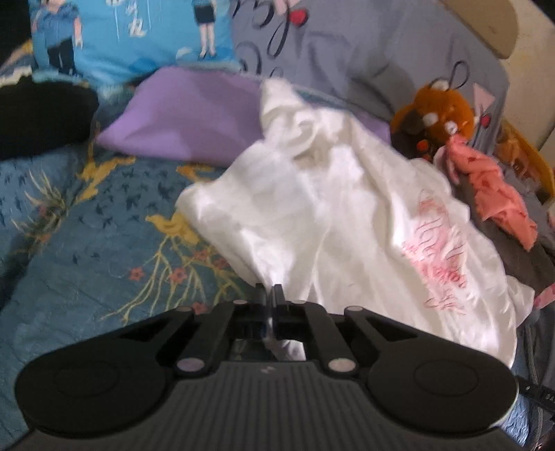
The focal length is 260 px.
distance camera to the cyan cartoon-print cushion seen at column 131, row 38: 28 centimeters
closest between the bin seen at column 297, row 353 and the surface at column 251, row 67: not found
